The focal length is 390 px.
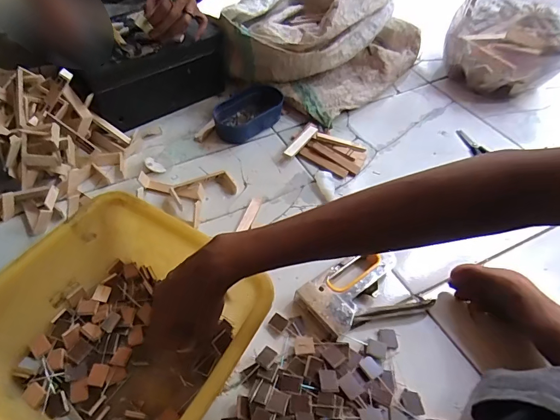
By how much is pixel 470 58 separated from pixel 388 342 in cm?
64.3

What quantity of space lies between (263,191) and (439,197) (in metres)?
0.379

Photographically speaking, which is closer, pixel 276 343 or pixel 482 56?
pixel 276 343

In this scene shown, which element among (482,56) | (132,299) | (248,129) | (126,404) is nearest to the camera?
(126,404)

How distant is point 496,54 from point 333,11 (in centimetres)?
34.8

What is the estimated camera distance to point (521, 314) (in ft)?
1.645

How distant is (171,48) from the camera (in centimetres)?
69.1

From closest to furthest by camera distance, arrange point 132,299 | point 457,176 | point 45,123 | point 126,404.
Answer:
point 457,176
point 126,404
point 132,299
point 45,123

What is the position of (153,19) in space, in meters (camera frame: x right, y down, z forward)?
(-0.229, -0.344, 0.680)

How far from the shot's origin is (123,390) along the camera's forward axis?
17.36 inches

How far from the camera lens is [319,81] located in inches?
34.09

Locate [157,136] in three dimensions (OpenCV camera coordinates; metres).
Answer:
(-0.240, -0.142, 0.735)

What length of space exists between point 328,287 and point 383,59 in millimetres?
562

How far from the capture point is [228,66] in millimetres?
787

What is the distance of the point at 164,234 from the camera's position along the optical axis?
481 millimetres

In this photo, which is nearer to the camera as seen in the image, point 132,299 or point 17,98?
point 132,299

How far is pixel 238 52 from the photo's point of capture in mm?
764

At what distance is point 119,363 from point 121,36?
0.561 m

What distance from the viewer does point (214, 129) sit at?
29.64 inches

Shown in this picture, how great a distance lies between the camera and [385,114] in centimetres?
84.4

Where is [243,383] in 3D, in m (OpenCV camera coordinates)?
(-0.046, 0.207, 0.466)

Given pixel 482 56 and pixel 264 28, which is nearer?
pixel 264 28

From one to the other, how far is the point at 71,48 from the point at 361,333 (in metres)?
0.636
